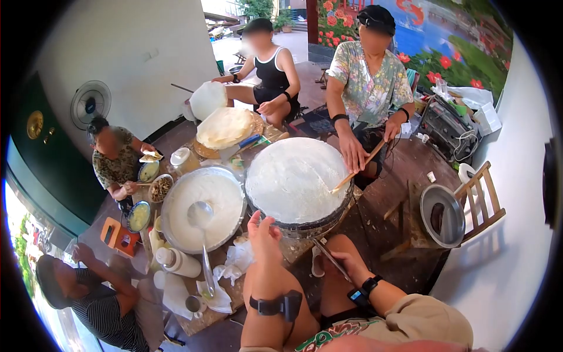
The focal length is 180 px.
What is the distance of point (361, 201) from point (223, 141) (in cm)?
99.7

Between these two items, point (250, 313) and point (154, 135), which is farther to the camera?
point (154, 135)

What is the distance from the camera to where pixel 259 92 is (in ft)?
4.47

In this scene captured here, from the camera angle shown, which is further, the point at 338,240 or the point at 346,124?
the point at 346,124

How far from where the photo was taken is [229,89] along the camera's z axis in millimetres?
1420

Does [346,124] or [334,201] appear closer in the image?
[334,201]

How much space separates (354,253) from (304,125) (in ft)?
2.45

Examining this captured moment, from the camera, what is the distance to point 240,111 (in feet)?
3.36

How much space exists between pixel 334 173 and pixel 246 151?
0.49 m

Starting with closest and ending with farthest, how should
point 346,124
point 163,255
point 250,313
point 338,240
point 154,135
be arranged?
point 250,313
point 163,255
point 338,240
point 346,124
point 154,135

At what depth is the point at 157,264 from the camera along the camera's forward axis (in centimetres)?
53.5

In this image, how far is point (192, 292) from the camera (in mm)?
546

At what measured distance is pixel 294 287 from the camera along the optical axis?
1.269 feet

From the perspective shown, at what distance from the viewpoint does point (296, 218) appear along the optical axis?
0.53 meters

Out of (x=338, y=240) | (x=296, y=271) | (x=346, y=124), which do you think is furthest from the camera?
(x=296, y=271)

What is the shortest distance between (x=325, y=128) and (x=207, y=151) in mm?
688

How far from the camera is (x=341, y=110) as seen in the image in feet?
2.16

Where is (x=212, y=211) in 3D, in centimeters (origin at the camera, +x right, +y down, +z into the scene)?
(-27.6, 11.0, 66.1)

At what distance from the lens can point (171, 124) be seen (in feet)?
6.61

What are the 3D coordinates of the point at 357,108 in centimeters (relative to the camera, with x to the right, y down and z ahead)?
(37.1, -37.7, 79.3)

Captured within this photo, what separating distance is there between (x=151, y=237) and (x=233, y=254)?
1.327 feet

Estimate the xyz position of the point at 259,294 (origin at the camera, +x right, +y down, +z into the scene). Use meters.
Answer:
(-0.048, 0.222, 0.308)

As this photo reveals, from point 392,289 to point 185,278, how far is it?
70.1cm
